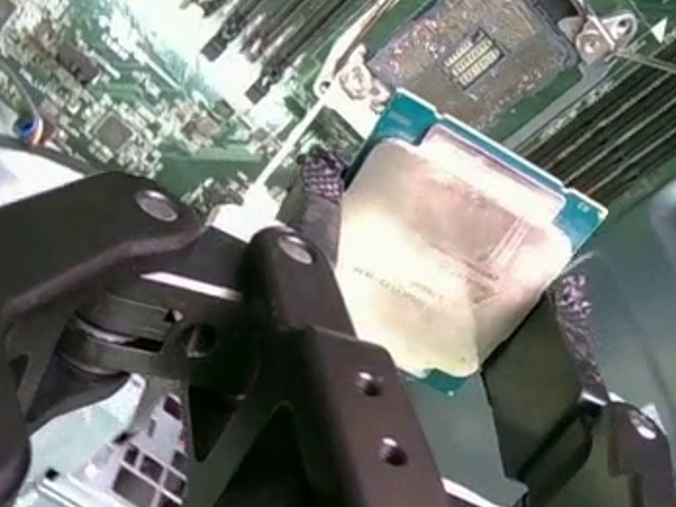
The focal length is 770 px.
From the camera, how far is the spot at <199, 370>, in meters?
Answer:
0.106 meters
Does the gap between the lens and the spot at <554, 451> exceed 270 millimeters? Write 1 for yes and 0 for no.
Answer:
0
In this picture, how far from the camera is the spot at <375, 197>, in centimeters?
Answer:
13.7 centimeters
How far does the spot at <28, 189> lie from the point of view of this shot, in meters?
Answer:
0.342 meters
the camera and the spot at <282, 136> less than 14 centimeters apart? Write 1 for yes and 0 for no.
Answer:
0
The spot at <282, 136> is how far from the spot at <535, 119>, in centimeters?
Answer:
9.7 centimeters
